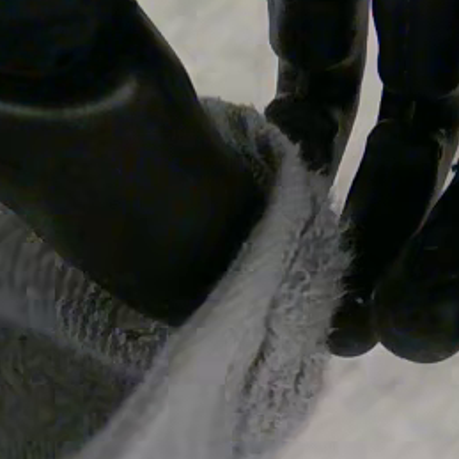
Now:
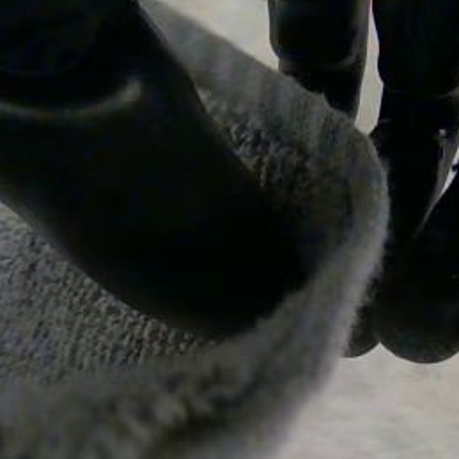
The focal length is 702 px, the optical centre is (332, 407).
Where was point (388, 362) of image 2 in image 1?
out of view
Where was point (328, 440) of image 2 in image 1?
out of view
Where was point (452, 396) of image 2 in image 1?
out of view
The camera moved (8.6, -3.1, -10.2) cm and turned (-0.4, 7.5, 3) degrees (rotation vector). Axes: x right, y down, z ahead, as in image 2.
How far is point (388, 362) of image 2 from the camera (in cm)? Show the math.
Match in image 1: out of view, so can't triangulate
Estimated depth ≈ 67.9 cm
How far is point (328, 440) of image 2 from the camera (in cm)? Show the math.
Match in image 1: out of view, so can't triangulate
Estimated depth ≈ 69.2 cm
